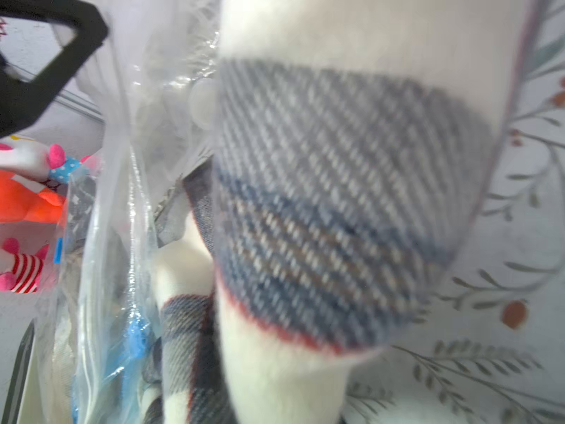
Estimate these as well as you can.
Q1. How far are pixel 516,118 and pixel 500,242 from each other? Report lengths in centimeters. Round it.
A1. They're about 5 cm apart.

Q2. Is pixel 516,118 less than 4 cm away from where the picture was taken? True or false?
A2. False.

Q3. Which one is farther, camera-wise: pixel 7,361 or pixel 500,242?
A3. It would be pixel 7,361.

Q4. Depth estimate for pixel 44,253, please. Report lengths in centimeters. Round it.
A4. About 54 cm from the camera.

